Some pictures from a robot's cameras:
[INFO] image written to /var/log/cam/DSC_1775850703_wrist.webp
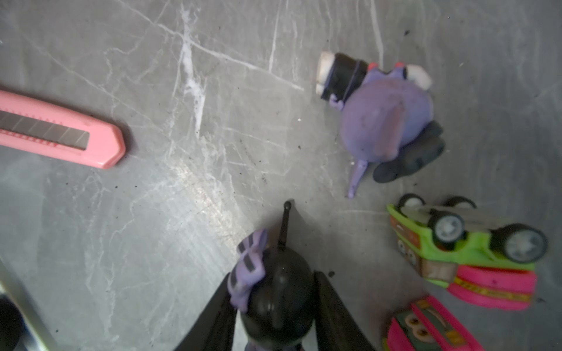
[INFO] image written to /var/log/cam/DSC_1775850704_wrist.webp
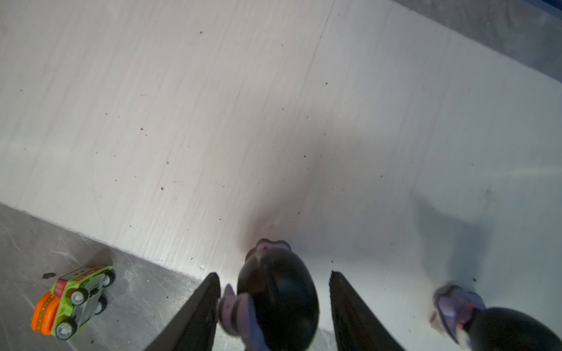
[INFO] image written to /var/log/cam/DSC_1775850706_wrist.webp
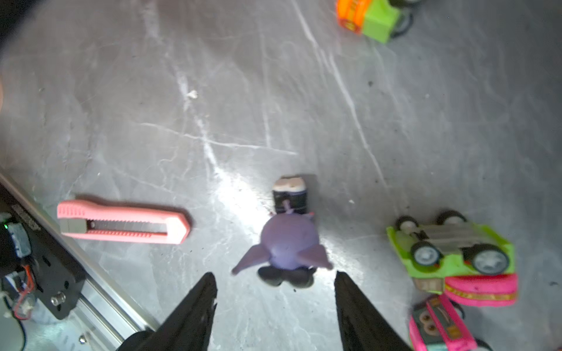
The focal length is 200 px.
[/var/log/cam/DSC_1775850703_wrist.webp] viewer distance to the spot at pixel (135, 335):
11.6 cm.
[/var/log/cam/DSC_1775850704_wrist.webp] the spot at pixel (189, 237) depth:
11.7 cm.
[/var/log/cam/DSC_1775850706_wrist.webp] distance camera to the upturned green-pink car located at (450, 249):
9.4 cm.
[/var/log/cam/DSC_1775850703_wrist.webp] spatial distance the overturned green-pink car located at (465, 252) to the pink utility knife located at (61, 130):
20.4 cm.
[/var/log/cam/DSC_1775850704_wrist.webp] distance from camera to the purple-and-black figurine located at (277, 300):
7.1 cm.
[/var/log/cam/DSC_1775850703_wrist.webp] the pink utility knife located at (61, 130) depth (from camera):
11.3 cm.
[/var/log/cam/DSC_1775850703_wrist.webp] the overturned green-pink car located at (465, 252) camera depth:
7.4 cm.
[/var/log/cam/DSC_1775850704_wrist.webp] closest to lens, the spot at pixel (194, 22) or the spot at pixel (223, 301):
The spot at pixel (223, 301).
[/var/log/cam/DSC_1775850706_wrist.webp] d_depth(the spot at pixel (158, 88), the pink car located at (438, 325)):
5.3 cm.
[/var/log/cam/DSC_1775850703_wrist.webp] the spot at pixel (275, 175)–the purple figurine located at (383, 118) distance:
5.8 cm.
